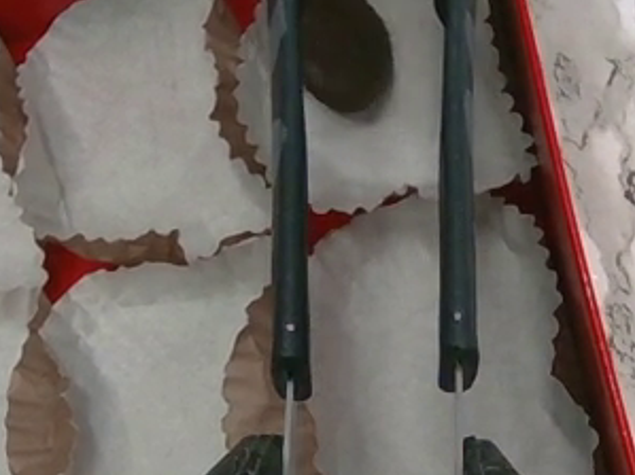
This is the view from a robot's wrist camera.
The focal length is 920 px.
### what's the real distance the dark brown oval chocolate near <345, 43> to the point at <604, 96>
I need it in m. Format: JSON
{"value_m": 0.072}

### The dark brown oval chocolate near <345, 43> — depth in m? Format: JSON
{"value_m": 0.237}

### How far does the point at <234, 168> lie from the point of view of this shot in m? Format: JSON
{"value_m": 0.236}

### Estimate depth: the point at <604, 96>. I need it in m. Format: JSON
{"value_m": 0.248}

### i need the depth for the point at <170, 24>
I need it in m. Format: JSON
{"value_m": 0.253}

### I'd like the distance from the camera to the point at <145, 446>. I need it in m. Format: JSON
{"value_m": 0.223}

